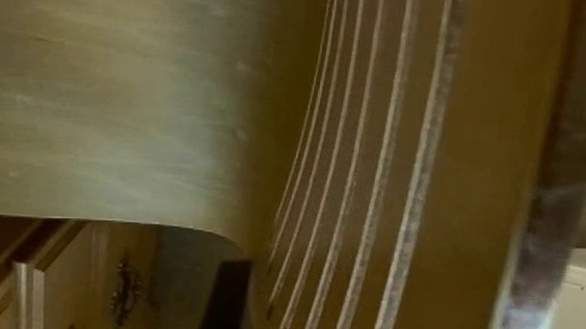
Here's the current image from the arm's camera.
Q1. What's the distance from my viewpoint to the surface at (281, 186), in inches? Round it.
A1. 22

Q2. What's the camera's distance to the surface at (364, 66), in inches? Round it.
A2. 11

Q3. Depth comparison between the surface at (513, 23) and the surface at (320, 281): which is farther?
A3. surface at (320, 281)

